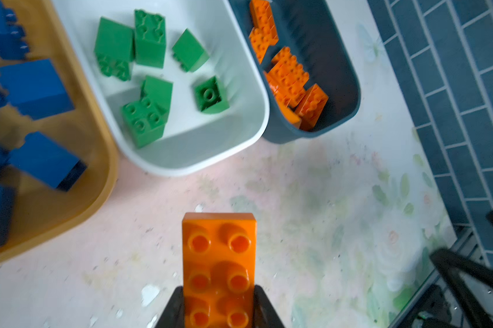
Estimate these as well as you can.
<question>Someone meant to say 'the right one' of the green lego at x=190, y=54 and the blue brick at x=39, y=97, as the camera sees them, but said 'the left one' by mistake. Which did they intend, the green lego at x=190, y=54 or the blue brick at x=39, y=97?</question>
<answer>The green lego.</answer>
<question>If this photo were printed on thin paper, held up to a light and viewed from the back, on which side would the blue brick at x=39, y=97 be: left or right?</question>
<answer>Right.</answer>
